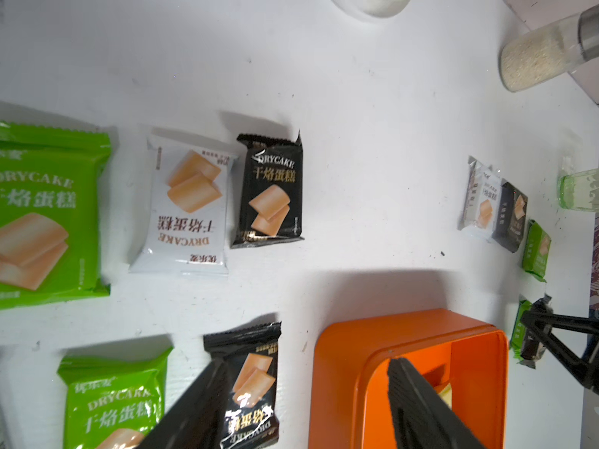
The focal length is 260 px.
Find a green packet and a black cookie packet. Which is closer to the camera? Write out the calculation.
Green packet: at (31, 240), depth ≈ 11.9 cm
Black cookie packet: at (508, 232), depth ≈ 33.7 cm
Comparison: 11.9 < 33.7
Closer to the camera: green packet
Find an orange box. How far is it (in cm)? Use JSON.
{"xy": [457, 357], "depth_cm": 28.9}
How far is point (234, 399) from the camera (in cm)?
16.6
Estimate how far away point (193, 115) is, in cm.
16.6
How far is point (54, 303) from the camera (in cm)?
13.5
